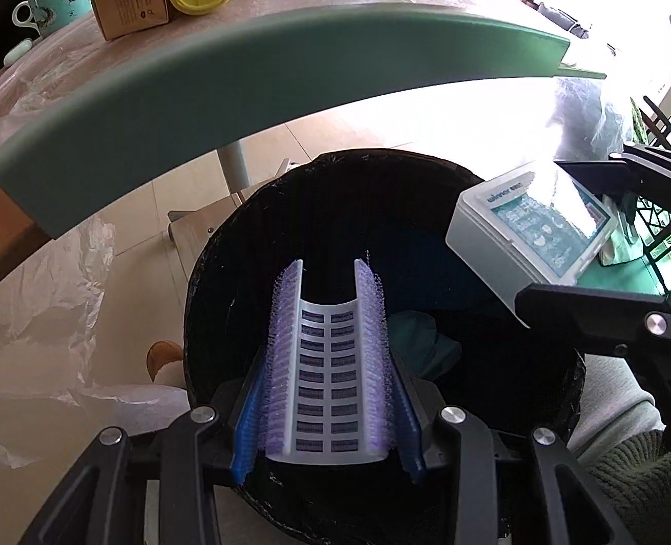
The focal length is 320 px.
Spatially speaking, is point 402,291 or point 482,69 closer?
point 482,69

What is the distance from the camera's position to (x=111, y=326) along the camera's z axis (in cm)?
77.4

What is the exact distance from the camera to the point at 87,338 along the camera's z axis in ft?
1.140

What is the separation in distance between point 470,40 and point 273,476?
0.761ft

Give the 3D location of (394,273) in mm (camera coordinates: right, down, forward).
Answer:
(50, 1, 266)

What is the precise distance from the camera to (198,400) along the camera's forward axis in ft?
0.417

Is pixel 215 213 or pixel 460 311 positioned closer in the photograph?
pixel 460 311

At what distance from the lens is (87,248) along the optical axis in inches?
14.84

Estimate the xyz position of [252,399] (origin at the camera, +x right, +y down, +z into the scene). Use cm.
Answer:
(-2.4, 3.6, 8.3)

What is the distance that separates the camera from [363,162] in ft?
0.640

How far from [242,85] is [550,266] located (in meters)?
0.111

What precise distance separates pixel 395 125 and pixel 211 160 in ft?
2.581

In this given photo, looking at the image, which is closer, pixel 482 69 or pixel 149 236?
pixel 482 69

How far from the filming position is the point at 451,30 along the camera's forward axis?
3.58 inches

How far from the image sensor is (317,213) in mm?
203

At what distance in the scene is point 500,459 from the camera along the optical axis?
0.203 ft

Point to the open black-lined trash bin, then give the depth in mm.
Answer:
(236, 275), 175 mm

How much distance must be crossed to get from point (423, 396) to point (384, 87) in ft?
0.359
